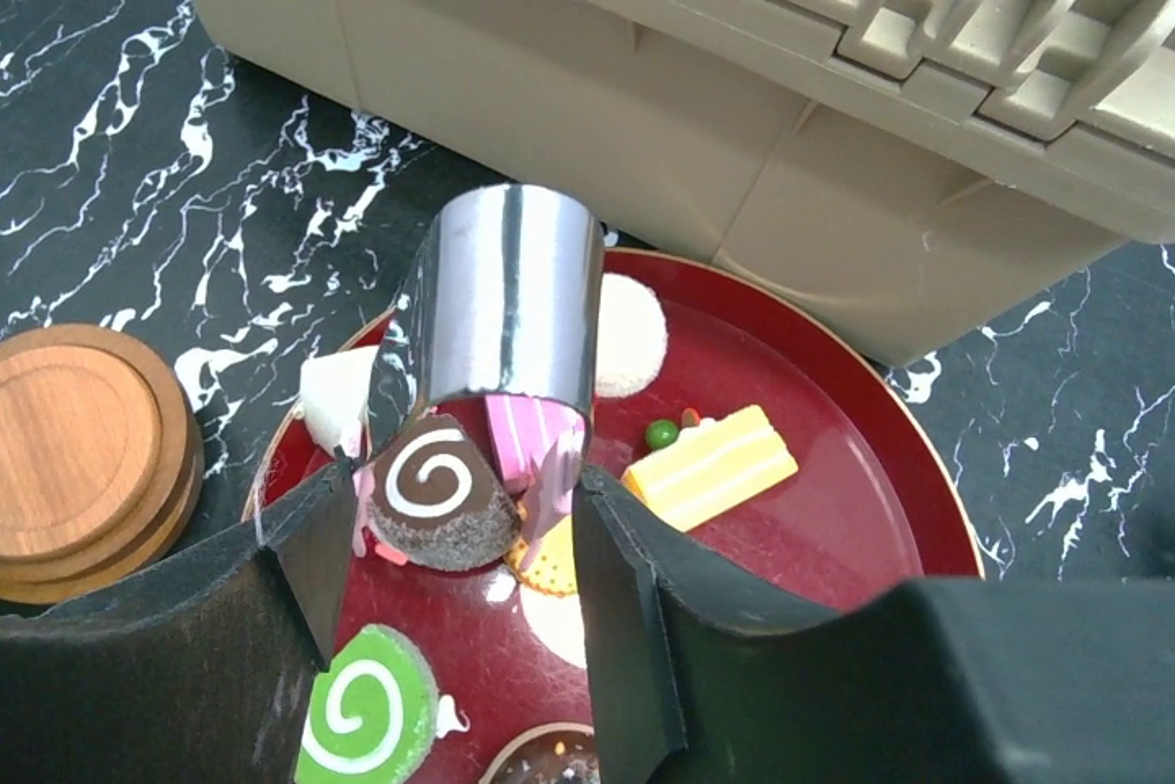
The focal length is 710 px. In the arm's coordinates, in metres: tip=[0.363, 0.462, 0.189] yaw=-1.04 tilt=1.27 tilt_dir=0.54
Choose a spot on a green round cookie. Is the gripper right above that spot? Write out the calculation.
Green round cookie: at (371, 711)
Spot straight below the gripper: (484, 588)
Error right in the picture ≈ -0.040 m
Error up in the picture ≈ -0.047 m
Picture right, in the arm's axes = (cos(yaw), sin(yaw)) = (cos(-1.04), sin(-1.04)) = (0.506, -0.862)
Picture up, in the arm's axes = (-sin(yaw), cos(yaw)) = (0.862, 0.506)
Move = error right × picture right + error up × picture up = -0.040 × (0.506, -0.862) + (-0.047) × (0.862, 0.506) = (-0.061, 0.011) m
Target = tip + move = (0.363, 0.462) + (-0.061, 0.011) = (0.302, 0.473) m
Length of the move = √((-0.061)² + 0.011²) = 0.062 m
Lined up (within 0.02 m)? 0.062 ≥ 0.02, so no
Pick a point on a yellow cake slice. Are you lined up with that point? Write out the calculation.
Yellow cake slice: at (699, 477)
Spot straight below the gripper: (484, 588)
Error right in the picture ≈ 0.088 m
Error up in the picture ≈ 0.040 m
Picture right, in the arm's axes = (cos(yaw), sin(yaw)) = (cos(-1.04), sin(-1.04)) = (0.506, -0.862)
Picture up, in the arm's axes = (-sin(yaw), cos(yaw)) = (0.862, 0.506)
Move = error right × picture right + error up × picture up = 0.088 × (0.506, -0.862) + 0.040 × (0.862, 0.506) = (0.079, -0.056) m
Target = tip + move = (0.363, 0.462) + (0.079, -0.056) = (0.442, 0.406) m
Length of the move = √(0.079² + (-0.056)²) = 0.097 m
Lined up (within 0.02 m)? 0.097 ≥ 0.02, so no
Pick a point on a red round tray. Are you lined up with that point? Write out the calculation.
Red round tray: at (857, 526)
Spot straight below the gripper: (484, 588)
Error right in the picture ≈ 0.166 m
Error up in the picture ≈ 0.026 m
Picture right, in the arm's axes = (cos(yaw), sin(yaw)) = (cos(-1.04), sin(-1.04)) = (0.506, -0.862)
Picture up, in the arm's axes = (-sin(yaw), cos(yaw)) = (0.862, 0.506)
Move = error right × picture right + error up × picture up = 0.166 × (0.506, -0.862) + 0.026 × (0.862, 0.506) = (0.106, -0.130) m
Target = tip + move = (0.363, 0.462) + (0.106, -0.130) = (0.469, 0.332) m
Length of the move = √(0.106² + (-0.130)²) = 0.168 m
Lined up (within 0.02 m)? 0.168 ≥ 0.02, so no
